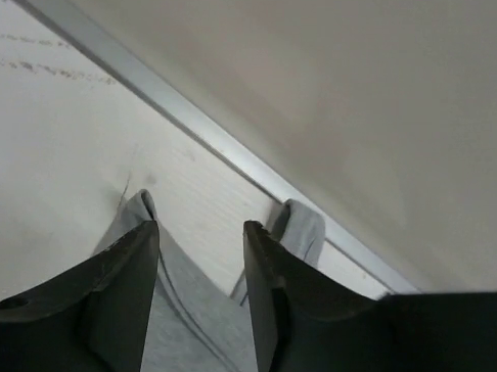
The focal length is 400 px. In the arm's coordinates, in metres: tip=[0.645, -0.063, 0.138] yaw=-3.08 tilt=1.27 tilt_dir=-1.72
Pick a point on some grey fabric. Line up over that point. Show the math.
Grey fabric: pixel (295, 226)
Going straight down, the gripper lands at: (98, 264)
Error right in the image: about 0.148 m
Error up in the image: about 0.038 m
Image right, in the arm's axes = (cos(yaw), sin(yaw)) = (cos(-3.08), sin(-3.08)) = (-0.998, -0.062)
Image up, in the arm's axes = (-sin(yaw), cos(yaw)) = (0.062, -0.998)
Move = error right * image right + error up * image up = 0.148 * (-0.998, -0.062) + 0.038 * (0.062, -0.998) = (-0.145, -0.047) m
Goal = tip + move = (0.645, -0.063) + (-0.145, -0.047) = (0.500, -0.110) m
Length of the move = sqrt((-0.145)^2 + (-0.047)^2) = 0.152 m
Lined up to begin with (within 0.02 m)? 0.152 >= 0.02, so no
